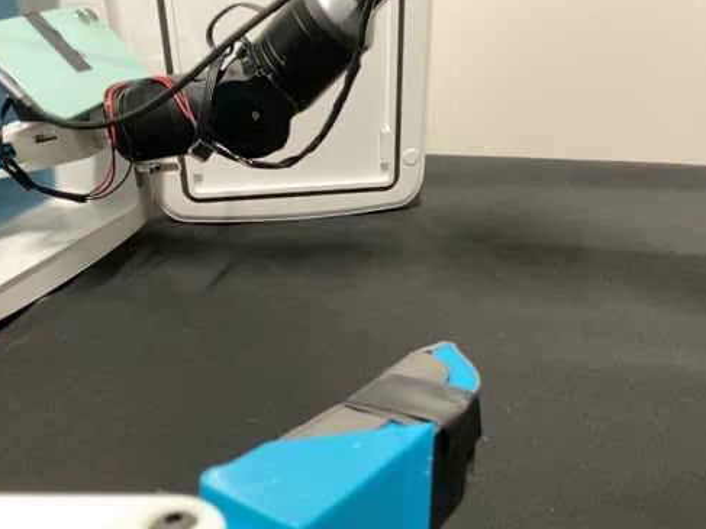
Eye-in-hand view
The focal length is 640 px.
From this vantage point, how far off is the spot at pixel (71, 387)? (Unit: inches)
It's about 15.0in away.
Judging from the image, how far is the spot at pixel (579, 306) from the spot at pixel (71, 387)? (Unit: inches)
They're about 13.5in apart.
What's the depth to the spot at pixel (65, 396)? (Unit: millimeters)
374mm from the camera.
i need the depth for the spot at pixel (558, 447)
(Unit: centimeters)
32.9cm from the camera.
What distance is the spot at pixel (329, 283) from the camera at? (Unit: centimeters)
The depth is 50.8cm.
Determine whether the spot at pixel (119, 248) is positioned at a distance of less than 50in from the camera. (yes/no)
yes
